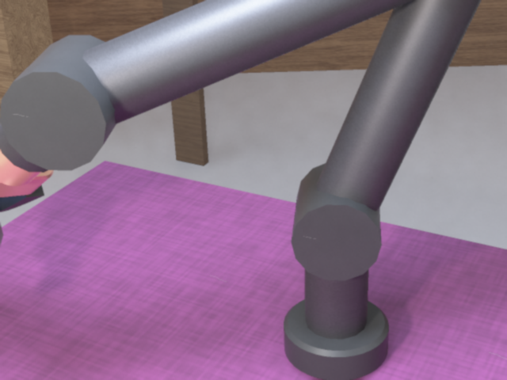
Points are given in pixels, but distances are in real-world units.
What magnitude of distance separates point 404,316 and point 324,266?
17.6 cm

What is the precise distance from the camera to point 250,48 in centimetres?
60.6

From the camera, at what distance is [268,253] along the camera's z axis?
980 millimetres

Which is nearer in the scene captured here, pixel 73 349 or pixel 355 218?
pixel 355 218

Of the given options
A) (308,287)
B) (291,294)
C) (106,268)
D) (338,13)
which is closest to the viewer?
(338,13)

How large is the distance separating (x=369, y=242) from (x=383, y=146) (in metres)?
0.085

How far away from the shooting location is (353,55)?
12.975ft

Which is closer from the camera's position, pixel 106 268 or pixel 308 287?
pixel 308 287

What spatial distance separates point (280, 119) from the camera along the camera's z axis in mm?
3492

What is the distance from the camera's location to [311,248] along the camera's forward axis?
721mm

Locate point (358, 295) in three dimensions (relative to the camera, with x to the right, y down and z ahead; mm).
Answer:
(95, 95, 763)

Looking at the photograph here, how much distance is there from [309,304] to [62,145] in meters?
0.294

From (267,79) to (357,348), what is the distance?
3.217 meters

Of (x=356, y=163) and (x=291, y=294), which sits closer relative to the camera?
(x=356, y=163)

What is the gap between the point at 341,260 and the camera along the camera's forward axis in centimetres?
72.4

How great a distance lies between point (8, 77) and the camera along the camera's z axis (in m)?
3.023

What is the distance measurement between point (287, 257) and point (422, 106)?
0.344 m

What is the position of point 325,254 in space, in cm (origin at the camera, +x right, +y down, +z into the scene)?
(6.1, 5.5, 72.2)

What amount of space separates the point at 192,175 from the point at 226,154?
0.205 m

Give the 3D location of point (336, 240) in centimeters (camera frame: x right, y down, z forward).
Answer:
(7.0, 4.3, 71.5)

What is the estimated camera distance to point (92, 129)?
590mm

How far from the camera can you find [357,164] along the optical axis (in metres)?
0.695

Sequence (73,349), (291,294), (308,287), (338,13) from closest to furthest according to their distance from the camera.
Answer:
(338,13)
(308,287)
(73,349)
(291,294)
